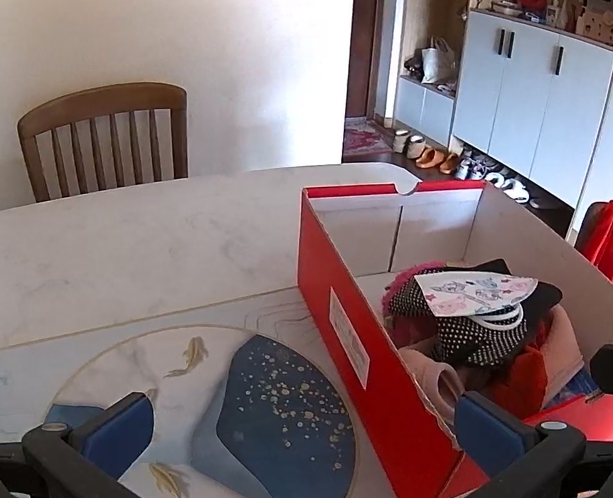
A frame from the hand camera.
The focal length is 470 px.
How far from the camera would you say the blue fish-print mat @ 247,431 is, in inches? 13 in or so.
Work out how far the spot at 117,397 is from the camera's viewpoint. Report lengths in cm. Its depth is about 35 cm.
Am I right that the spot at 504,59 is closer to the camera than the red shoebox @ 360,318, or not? no
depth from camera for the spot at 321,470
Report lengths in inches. The spot at 321,470 sits about 12 in away.
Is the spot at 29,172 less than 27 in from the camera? no
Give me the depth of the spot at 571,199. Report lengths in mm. It's about 2030 mm away.
